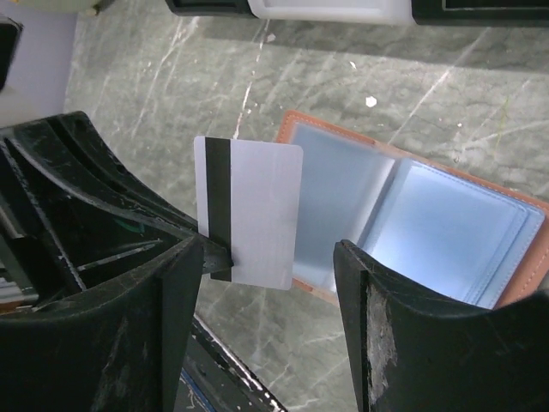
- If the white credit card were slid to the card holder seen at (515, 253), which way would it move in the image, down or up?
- Down
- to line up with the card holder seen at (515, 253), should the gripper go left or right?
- Right
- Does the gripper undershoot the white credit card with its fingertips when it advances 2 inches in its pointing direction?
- Nope
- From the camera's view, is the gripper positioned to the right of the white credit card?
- Yep
